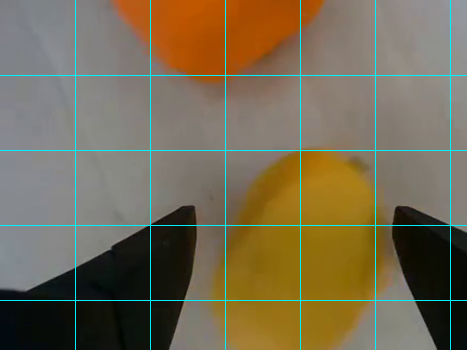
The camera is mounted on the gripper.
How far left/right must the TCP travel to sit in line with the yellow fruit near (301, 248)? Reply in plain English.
Seen from the wrist camera, the yellow fruit near (301, 248) is offset from the fingertips by 0.1 in to the right.

